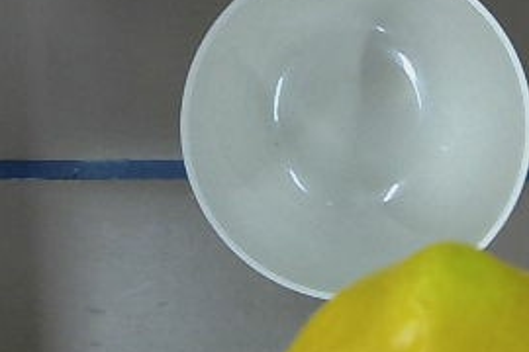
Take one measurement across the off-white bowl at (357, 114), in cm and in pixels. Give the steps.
True span ~ 14.9 cm
Edge pixels: (186, 170), (517, 62)
Span in pixels = sqrt((517 - 186)**2 + (170 - 62)**2) = 348 px
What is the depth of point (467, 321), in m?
0.144
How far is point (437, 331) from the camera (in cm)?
14.2
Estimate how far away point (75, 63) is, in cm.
45.7
